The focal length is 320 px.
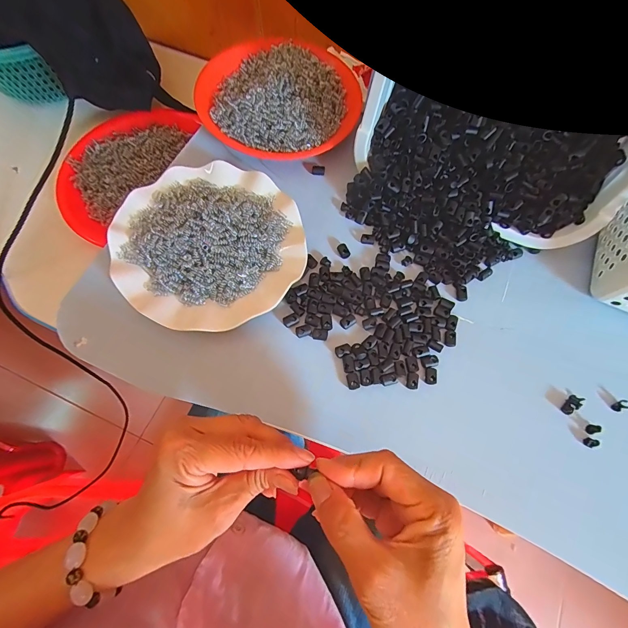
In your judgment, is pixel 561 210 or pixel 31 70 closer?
pixel 561 210

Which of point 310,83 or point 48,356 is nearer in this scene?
point 310,83

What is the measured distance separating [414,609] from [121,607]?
227 mm

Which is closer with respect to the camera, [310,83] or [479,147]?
[479,147]

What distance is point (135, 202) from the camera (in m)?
0.323

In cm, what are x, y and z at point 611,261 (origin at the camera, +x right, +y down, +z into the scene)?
(29.3, -5.2, 31.5)

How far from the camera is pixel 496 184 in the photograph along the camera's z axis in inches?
12.55

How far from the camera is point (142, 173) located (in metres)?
0.419

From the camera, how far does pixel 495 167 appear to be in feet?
1.031

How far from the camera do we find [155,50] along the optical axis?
480 mm

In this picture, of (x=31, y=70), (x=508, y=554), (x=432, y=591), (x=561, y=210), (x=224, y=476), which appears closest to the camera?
(x=432, y=591)

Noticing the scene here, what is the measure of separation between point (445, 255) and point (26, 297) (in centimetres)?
49.8

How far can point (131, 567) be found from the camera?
194mm

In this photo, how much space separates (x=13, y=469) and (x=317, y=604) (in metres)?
0.828

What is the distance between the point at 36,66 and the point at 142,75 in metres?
0.130

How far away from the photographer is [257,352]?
0.300 m

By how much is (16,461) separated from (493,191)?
1.106m

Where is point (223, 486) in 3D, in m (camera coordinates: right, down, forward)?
(-0.057, 0.108, 0.200)

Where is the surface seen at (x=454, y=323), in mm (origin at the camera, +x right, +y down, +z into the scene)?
(141, 10, 321)

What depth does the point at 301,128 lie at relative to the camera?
0.367m

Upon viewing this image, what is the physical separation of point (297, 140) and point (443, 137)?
15.5cm

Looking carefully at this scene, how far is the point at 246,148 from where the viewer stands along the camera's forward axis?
1.190ft

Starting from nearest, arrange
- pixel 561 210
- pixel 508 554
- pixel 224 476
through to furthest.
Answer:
pixel 224 476 → pixel 561 210 → pixel 508 554
